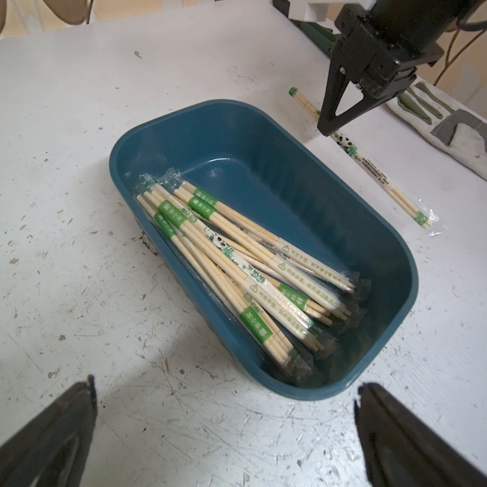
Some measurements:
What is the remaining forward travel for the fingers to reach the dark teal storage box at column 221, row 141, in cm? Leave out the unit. 28.2
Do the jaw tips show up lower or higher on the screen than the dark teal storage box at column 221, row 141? lower
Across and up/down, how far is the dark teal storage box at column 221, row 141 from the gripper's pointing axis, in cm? left 0.7 and up 4.0
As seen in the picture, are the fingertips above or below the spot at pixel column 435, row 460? above
